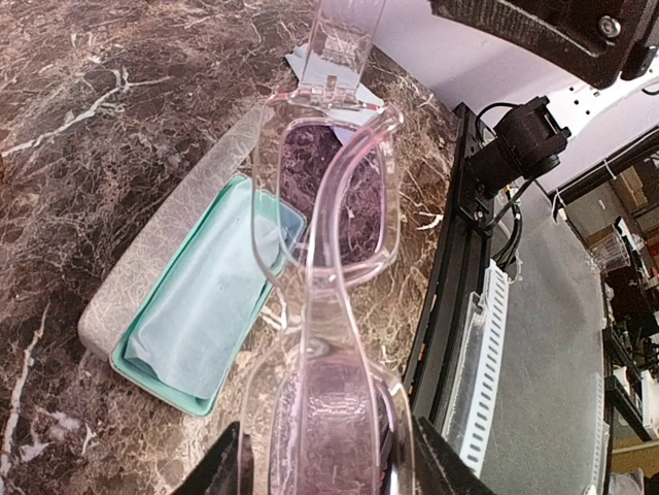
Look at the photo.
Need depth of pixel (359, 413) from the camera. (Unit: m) Its depth is about 0.080 meters.
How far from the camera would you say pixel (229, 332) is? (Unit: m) Depth: 0.205 meters.
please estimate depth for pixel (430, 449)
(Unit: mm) Estimated at 71 millimeters.
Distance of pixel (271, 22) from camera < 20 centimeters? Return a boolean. False
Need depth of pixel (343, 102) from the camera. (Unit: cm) 10.6 centimeters from the camera.
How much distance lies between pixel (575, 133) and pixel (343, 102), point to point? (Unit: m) I get 0.375 meters.
